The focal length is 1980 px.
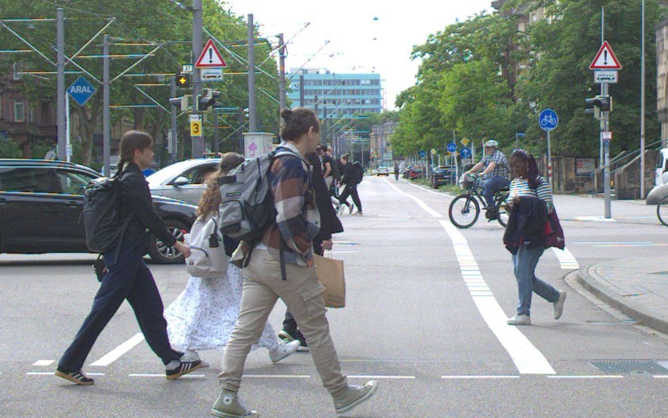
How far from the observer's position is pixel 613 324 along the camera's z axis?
19.4 metres

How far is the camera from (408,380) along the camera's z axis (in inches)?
530

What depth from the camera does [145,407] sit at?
38.8ft

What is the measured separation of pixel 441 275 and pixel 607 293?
10.9ft

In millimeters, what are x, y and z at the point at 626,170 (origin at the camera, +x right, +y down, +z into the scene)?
(11756, -1551, 79212)

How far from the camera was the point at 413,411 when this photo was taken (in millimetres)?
11665

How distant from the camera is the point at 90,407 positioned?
11793 millimetres

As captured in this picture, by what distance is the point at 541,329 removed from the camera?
1810 cm

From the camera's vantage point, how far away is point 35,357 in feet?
49.0

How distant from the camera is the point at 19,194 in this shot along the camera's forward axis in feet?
88.6

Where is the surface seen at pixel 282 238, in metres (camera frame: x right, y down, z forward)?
(-0.28, 0.16, 10.78)

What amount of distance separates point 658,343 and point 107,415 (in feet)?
21.4

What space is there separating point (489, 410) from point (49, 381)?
316 cm

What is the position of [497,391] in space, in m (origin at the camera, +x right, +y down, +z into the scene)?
(1.06, 1.17, 12.77)

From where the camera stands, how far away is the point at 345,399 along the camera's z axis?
40.2ft
